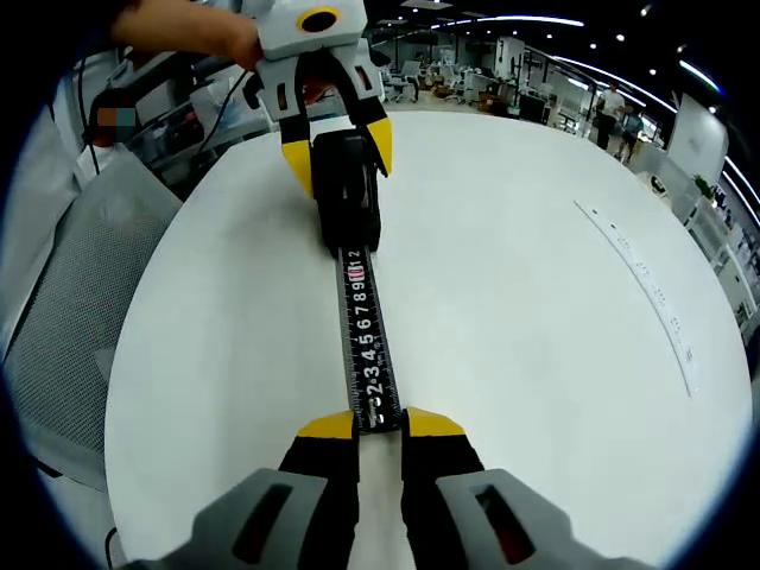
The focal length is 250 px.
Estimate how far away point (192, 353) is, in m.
0.146
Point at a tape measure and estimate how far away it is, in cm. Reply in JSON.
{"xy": [373, 394], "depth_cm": 11.9}
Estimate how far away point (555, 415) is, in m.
0.117
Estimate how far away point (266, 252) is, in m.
0.204
